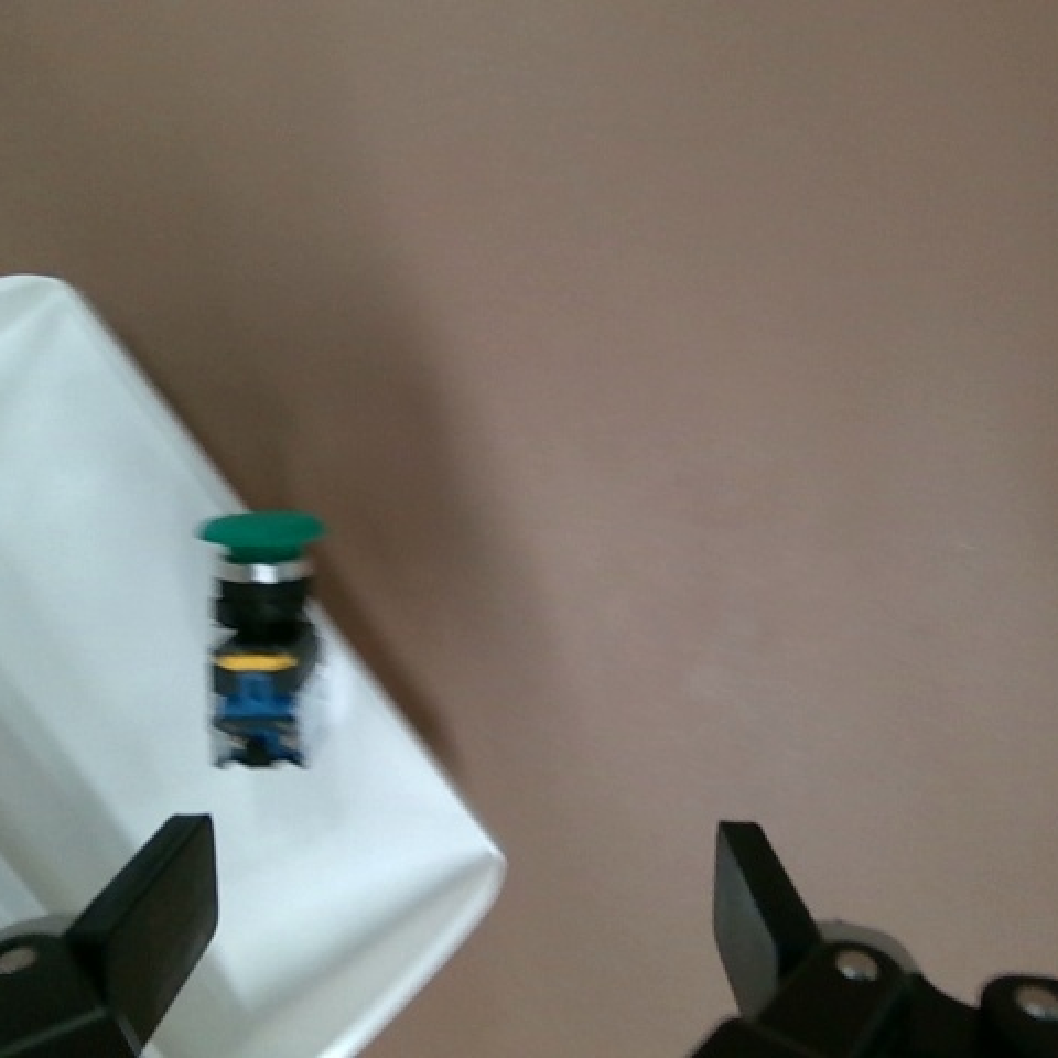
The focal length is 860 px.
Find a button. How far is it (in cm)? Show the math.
Pixel: (261, 640)
Endpoints: (261, 512), (261, 765)
Size in the image = 765 − 512 = 253 px
Real size ≈ 8.1 cm
Depth = focal length × real size ÷ size in the image = 860 × 8.1 ÷ 253 = 27.5 cm
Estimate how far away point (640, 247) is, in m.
0.372
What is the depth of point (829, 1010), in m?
0.097
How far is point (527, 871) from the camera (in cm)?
38.9
